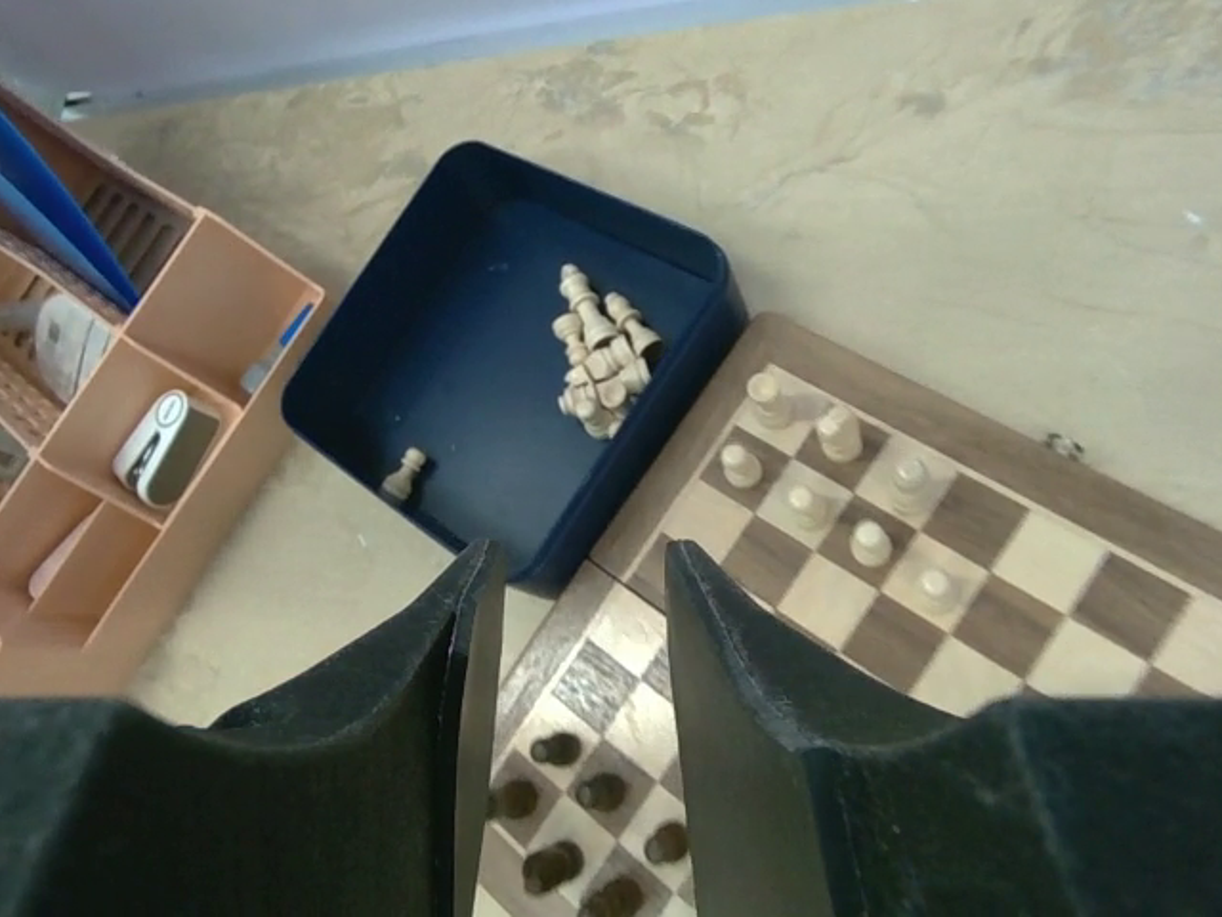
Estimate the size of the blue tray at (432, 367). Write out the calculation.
Actual span ~ 19.9 cm
Edges: (406, 513), (620, 202)
Span in the image = sqrt((620 - 406)**2 + (513 - 202)**2) = 378 px
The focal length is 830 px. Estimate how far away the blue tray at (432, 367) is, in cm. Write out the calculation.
Depth = focal length * actual span / span in the image = 830 * 19.9 / 378 = 43.7 cm
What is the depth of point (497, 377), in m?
0.461
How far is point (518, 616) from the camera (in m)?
0.414
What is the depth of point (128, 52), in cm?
63.1
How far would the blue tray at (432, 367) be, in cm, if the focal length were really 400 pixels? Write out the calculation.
Depth = focal length * actual span / span in the image = 400 * 19.9 / 378 = 21.1 cm
